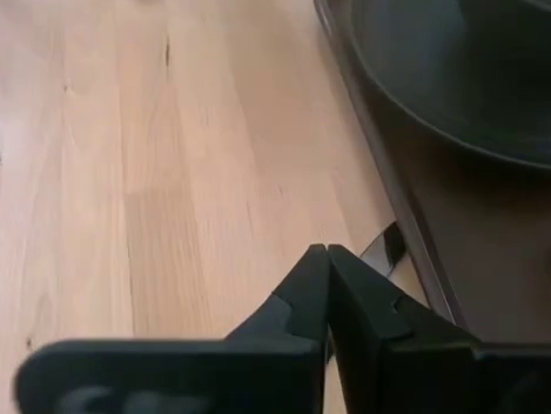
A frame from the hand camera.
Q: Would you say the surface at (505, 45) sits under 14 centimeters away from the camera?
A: nope
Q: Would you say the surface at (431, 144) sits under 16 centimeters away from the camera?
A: nope
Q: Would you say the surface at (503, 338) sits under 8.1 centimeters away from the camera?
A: nope
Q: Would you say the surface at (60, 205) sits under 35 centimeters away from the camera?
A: yep
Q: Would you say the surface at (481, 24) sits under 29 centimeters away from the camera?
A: yep
